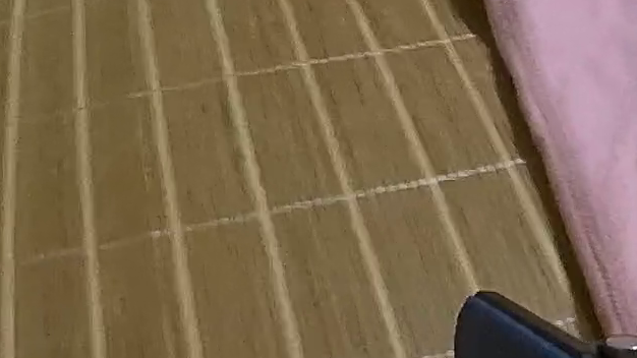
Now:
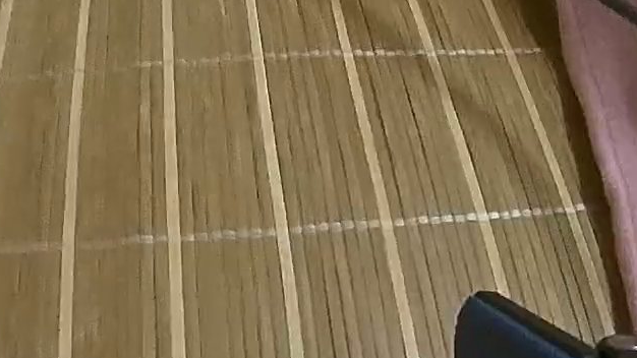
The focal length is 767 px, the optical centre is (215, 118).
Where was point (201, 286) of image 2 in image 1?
[202, 265]
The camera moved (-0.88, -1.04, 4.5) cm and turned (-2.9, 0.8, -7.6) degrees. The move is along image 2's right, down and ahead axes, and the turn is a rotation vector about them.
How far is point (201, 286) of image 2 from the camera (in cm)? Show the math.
In image 1: (202, 265)
Lens distortion: small
Corrected for the turn = (202, 265) rotated by (2.9, -0.8, 7.6) degrees = (175, 222)
Disparity in y = 222 - 286 = -64 px
Pixels from centre = 222 - 118 = 104 px
Depth = (focal length * move down - pixels from centre * move ahead) / disparity = (767 * (-1.04) - 104 * 4.5) / (-64) = (-797.68 - 468) / (-64) = -1265.68 / (-64) = 19.8 cm
